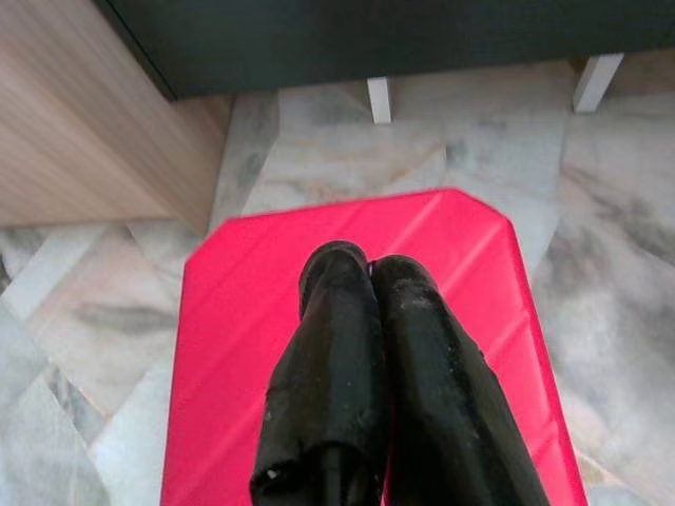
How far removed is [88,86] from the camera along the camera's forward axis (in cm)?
57.7

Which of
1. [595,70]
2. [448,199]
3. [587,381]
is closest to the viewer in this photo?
[448,199]

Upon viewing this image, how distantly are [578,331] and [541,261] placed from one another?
12.7cm

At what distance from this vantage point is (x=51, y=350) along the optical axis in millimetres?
846

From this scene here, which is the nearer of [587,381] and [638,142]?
[587,381]

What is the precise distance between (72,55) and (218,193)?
0.409 metres

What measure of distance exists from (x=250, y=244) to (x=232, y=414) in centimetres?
12.9

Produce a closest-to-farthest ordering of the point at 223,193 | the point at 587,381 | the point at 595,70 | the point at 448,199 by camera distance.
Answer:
the point at 448,199
the point at 587,381
the point at 595,70
the point at 223,193

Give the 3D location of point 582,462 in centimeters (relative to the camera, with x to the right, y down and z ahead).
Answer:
(35.5, 30.8, 60.4)

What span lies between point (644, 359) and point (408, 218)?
55.7cm

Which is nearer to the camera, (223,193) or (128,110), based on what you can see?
(128,110)

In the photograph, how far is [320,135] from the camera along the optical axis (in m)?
0.940

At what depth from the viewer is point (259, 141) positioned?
968 mm

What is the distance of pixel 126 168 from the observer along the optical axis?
2.171ft

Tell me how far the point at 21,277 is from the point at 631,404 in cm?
117.9

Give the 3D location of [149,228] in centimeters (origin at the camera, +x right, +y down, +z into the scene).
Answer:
(-39.8, -4.0, 91.7)

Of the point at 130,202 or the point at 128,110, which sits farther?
the point at 130,202

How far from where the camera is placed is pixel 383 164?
872 mm

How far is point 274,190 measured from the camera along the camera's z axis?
90.3 centimetres

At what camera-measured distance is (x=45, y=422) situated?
0.786 meters

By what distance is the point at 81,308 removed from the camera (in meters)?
0.870

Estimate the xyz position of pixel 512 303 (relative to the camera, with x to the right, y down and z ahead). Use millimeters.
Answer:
(120, 38, 286)

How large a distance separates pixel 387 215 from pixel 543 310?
0.493 meters
